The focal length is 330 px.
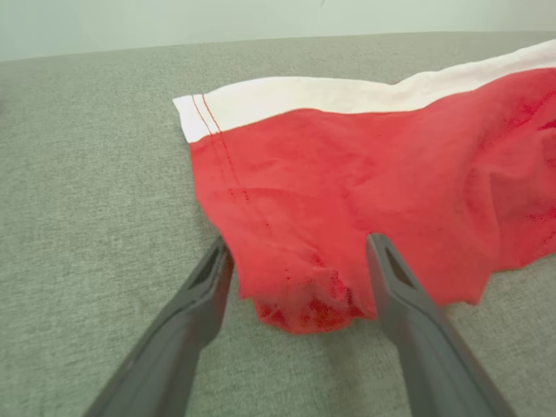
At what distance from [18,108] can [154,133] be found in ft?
0.32

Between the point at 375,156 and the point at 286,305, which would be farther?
the point at 375,156

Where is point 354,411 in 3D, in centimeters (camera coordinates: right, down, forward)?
(2.5, 6.8, 10.8)

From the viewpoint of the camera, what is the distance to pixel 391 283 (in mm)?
79

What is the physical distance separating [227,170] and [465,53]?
0.30m

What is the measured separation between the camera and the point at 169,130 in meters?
0.20

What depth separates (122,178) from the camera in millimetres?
168

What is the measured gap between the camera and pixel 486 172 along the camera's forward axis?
13.6 cm

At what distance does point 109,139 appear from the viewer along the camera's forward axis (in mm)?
190

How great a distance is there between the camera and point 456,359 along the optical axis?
0.199 ft

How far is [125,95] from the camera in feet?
0.74

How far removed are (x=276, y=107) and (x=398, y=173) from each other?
0.249 feet

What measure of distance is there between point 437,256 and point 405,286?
0.05 metres

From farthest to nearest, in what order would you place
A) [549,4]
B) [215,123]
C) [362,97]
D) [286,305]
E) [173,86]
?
[549,4], [173,86], [362,97], [215,123], [286,305]

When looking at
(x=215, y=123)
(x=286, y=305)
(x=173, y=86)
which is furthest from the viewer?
(x=173, y=86)

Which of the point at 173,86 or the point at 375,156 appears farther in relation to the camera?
the point at 173,86

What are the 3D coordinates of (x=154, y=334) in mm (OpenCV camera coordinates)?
(-26, 27, 71)

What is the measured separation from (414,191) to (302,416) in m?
0.09

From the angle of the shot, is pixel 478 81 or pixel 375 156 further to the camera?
pixel 478 81

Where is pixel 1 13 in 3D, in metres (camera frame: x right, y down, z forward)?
(-0.330, -0.233, 0.389)

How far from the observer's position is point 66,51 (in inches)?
17.15

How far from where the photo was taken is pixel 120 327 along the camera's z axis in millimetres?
120

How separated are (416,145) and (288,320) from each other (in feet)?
0.34
